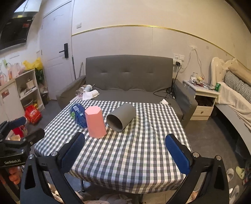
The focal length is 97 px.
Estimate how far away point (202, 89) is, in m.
0.88
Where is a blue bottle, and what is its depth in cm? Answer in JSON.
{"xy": [78, 114], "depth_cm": 31.9}
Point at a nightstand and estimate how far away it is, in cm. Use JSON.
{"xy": [204, 100], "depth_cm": 105.5}
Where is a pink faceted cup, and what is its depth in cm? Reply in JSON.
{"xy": [95, 122], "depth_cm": 27.9}
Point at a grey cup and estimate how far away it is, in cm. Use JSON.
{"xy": [121, 117], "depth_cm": 31.0}
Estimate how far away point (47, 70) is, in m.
1.36
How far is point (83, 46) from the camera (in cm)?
113.5
